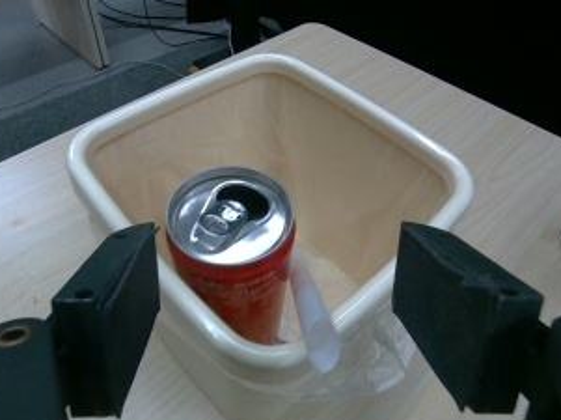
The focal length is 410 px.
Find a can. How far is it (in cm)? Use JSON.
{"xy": [230, 213], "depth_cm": 17.3}
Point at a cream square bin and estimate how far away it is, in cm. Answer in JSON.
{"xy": [259, 114], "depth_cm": 28.0}
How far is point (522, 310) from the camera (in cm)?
6.6
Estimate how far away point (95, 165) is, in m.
0.211
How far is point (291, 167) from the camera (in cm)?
30.4
